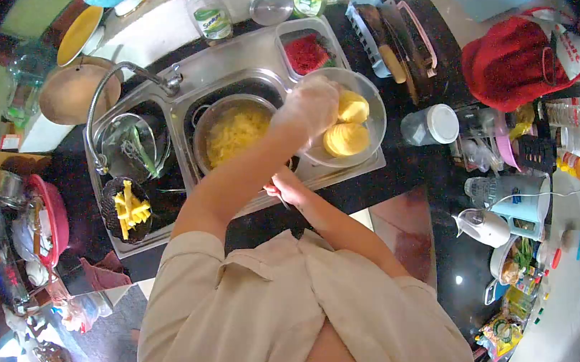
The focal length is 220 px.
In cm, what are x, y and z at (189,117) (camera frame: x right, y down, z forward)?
(-28.4, -18.4, 56.4)

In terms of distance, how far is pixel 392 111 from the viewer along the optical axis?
1.781 feet

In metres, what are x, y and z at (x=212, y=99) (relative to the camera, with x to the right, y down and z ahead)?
(-0.213, -0.227, 0.556)

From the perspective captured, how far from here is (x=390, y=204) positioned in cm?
114.6

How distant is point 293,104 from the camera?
35.4 cm

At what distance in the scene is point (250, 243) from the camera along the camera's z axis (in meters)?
0.506

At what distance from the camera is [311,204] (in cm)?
47.3

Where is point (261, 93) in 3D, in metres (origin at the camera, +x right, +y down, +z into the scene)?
(-0.076, -0.239, 0.562)

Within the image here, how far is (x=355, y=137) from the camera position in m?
0.405

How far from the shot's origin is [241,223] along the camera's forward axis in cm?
50.7

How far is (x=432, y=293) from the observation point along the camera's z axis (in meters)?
0.253

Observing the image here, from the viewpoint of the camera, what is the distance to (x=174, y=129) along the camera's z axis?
1.765ft
